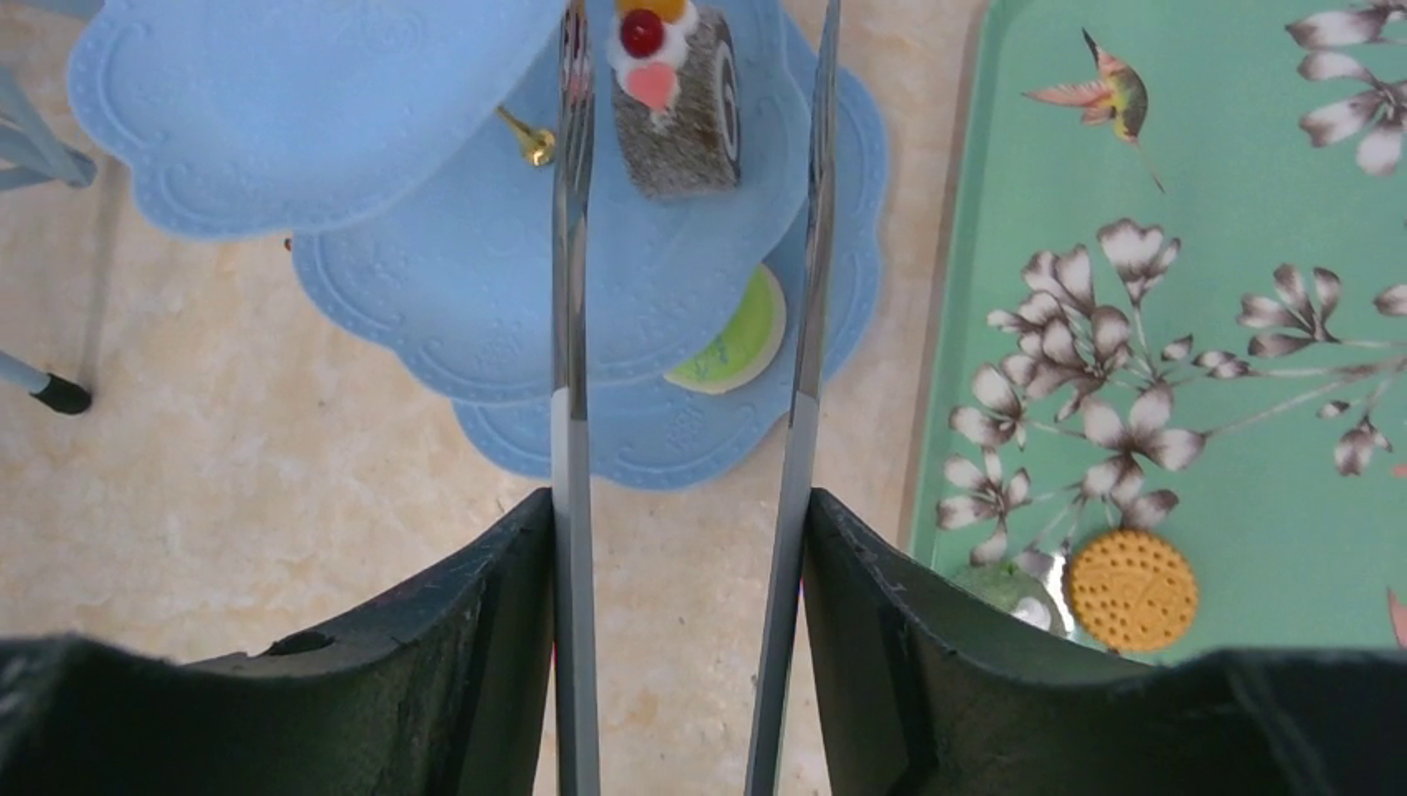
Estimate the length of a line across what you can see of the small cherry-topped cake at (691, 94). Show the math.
Actual span ≈ 4.1 cm
Opposite edges: (613, 101), (737, 91)
Span in the image = sqrt((737 - 613)^2 + (101 - 91)^2) = 124 px
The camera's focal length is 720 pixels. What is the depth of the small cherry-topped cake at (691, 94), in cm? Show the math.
Distance from the camera = focal length * actual span / span in the image = 720 * 4.1 / 124 = 23.8 cm
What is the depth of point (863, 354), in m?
0.34
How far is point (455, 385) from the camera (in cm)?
25.4
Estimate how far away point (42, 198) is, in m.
0.48
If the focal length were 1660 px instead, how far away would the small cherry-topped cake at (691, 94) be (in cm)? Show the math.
Distance from the camera = focal length * actual span / span in the image = 1660 * 4.1 / 124 = 54.9 cm
